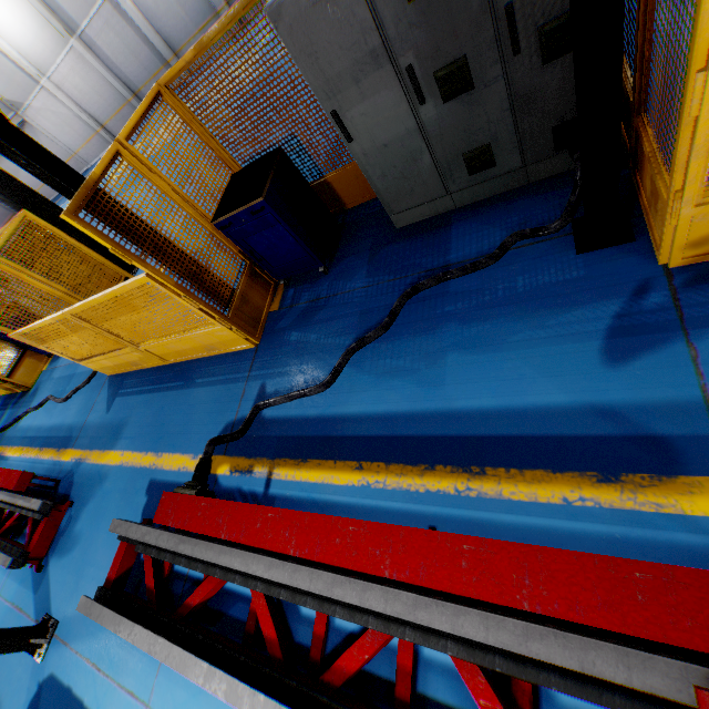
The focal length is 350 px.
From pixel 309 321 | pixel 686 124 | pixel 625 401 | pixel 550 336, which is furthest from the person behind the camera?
pixel 309 321

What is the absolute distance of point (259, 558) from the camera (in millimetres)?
2623

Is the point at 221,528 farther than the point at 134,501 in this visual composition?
No

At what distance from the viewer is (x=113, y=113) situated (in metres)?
21.4

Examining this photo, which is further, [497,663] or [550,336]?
[550,336]

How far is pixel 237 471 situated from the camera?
3703 mm

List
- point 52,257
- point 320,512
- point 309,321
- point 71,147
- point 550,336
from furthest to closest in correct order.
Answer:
point 71,147
point 52,257
point 309,321
point 320,512
point 550,336

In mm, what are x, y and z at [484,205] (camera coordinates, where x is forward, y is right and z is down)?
(3561, 1307, -1497)

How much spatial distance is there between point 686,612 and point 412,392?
1.97 meters

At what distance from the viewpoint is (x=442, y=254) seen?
11.7 ft

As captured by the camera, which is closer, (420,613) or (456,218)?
(420,613)

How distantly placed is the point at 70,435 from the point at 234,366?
410 centimetres

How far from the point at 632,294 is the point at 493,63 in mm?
1926

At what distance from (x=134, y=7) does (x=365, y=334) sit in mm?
22961

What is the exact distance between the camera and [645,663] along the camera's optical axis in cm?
144

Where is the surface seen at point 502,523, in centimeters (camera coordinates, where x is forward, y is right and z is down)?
(225, 94, 107)

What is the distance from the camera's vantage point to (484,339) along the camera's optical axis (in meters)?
2.89

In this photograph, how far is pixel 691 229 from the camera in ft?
7.07

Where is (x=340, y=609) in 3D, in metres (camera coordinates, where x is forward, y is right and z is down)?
(2.23, -0.09, 1.61)

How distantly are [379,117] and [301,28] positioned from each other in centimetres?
83

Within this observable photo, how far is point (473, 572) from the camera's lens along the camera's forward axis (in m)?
1.69

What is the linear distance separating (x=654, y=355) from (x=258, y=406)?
134 inches

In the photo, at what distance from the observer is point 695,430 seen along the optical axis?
6.45ft
